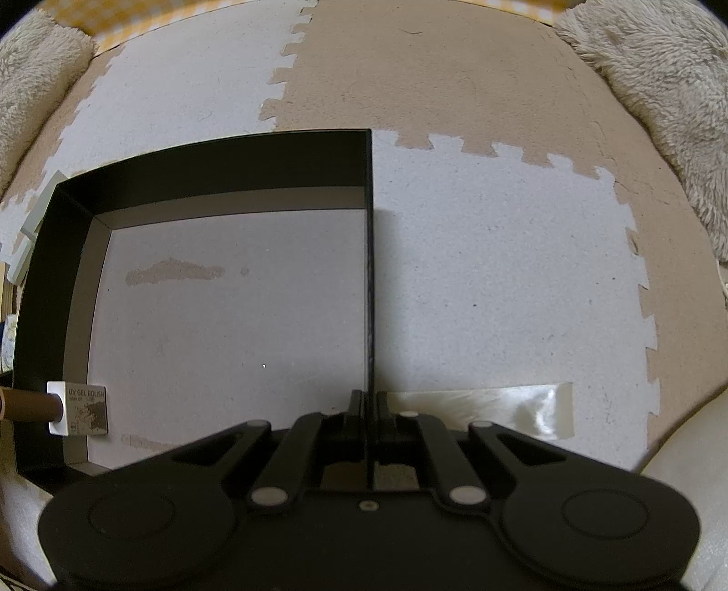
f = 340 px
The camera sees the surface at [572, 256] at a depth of one hundred ninety-four millimetres.
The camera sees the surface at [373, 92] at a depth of two hundred twenty-two millimetres.
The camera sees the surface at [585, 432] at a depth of one hundred sixty-eight millimetres.
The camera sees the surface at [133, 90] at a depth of two hundred thirty-one millimetres.
